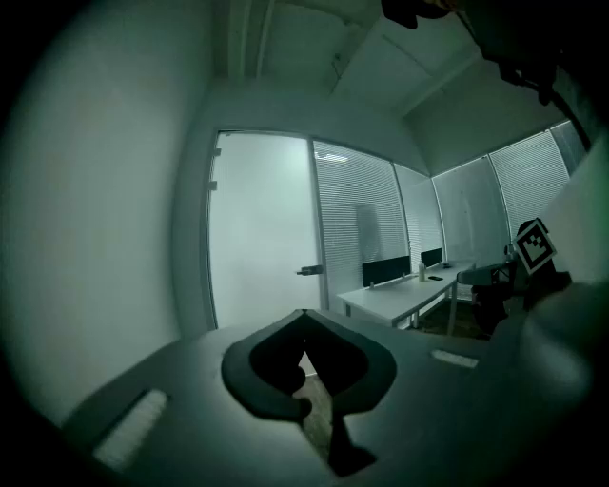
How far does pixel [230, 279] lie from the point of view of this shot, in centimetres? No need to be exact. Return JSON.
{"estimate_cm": 96}
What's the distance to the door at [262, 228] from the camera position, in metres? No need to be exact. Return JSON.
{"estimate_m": 1.07}
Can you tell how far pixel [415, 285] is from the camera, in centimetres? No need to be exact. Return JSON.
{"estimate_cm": 110}
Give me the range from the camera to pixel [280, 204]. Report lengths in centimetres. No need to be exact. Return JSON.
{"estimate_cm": 113}
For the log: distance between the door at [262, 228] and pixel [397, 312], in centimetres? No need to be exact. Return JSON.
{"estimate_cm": 108}
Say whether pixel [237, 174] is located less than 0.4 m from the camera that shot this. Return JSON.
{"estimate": false}
